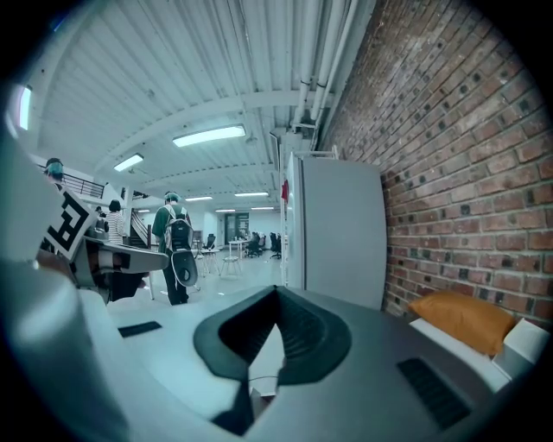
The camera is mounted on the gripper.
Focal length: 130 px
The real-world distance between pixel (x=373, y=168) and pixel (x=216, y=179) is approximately 13.1 ft.
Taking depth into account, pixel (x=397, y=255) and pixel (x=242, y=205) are 13.5 ft apart.
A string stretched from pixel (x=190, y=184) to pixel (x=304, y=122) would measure 12.8 ft.
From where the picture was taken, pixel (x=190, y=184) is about 12.1 ft away.
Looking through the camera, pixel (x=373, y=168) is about 2.1 ft away.
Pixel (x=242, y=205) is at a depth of 13.7 ft.
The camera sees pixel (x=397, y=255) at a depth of 1.9 ft.
